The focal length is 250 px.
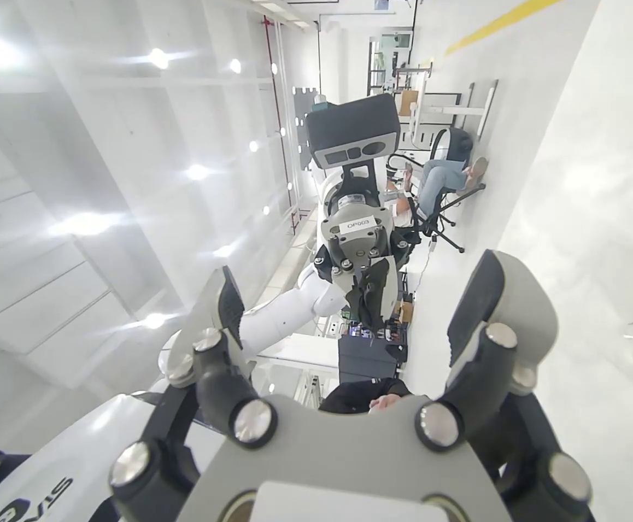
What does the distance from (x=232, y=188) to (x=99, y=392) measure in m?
3.93

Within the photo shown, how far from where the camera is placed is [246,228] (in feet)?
19.38

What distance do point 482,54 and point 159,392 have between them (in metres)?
3.53

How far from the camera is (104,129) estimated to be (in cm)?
367.1

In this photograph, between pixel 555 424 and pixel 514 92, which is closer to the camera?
pixel 555 424

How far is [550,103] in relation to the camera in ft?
4.01

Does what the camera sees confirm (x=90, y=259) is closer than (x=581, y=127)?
No

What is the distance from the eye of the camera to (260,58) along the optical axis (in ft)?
18.32

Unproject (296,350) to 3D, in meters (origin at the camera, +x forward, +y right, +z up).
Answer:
(5.907, -0.415, -2.075)

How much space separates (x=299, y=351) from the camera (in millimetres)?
5871

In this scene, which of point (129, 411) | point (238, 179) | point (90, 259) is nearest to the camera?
point (129, 411)

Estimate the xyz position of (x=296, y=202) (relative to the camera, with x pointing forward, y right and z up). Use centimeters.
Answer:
(704.8, -53.2, 169.0)

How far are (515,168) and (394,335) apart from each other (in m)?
3.69

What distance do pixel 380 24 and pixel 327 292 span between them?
725.8 cm

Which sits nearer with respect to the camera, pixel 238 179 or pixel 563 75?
pixel 563 75

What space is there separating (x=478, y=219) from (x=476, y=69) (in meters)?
1.71

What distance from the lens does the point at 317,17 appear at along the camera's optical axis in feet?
17.84

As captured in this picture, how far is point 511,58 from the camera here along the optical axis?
1666 millimetres

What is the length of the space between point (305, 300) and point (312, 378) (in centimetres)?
591.3

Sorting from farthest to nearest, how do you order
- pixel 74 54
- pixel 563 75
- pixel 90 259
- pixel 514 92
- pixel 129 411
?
pixel 90 259
pixel 74 54
pixel 514 92
pixel 563 75
pixel 129 411

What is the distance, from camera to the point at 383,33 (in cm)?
515.1

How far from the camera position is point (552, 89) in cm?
121.3

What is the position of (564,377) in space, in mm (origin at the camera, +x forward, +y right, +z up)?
(248, 284, -133)
